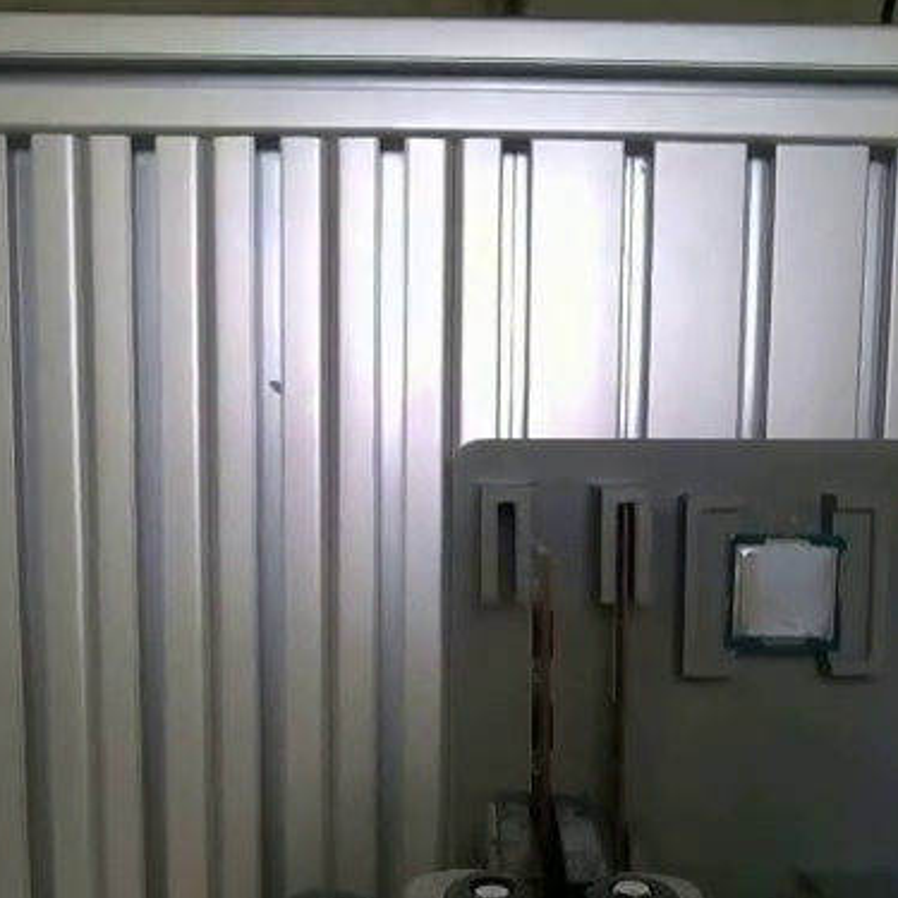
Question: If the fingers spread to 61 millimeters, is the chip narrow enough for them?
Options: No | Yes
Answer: Yes

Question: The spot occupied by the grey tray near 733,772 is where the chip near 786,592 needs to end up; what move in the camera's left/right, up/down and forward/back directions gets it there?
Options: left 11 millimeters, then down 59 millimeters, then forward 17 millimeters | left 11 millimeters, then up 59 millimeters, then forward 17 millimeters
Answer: left 11 millimeters, then down 59 millimeters, then forward 17 millimeters

